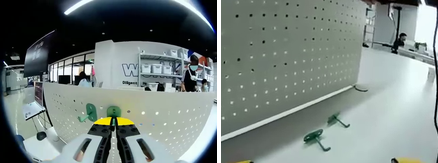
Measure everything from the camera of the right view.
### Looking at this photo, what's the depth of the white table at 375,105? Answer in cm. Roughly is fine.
43 cm.

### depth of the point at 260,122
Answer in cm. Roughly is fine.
29 cm.

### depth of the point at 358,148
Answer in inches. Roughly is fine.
10 in.

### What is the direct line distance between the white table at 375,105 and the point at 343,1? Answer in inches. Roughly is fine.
13 in.

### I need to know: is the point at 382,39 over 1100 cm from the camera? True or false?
False.

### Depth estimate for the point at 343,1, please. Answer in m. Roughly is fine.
0.38 m.

